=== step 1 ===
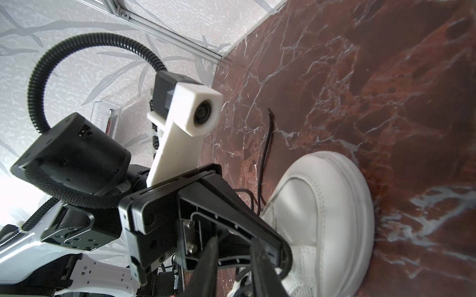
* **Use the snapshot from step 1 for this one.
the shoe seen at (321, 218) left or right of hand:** Right
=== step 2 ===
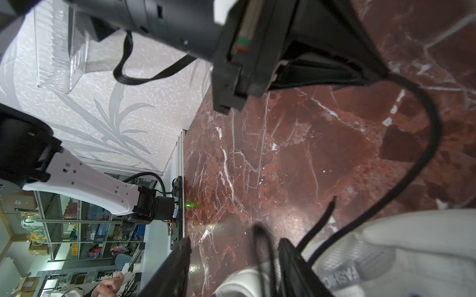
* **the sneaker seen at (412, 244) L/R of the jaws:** Right
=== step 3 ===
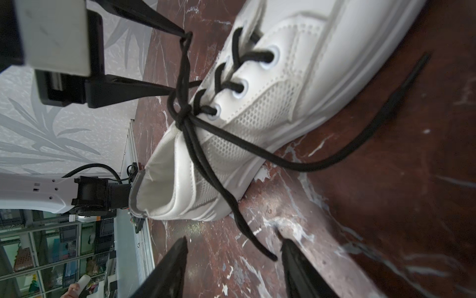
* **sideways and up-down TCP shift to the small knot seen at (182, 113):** Left by 3 cm, then up by 6 cm
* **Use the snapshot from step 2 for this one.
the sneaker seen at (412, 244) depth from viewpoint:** 8 cm
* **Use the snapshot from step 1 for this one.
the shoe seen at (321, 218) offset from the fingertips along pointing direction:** 2 cm
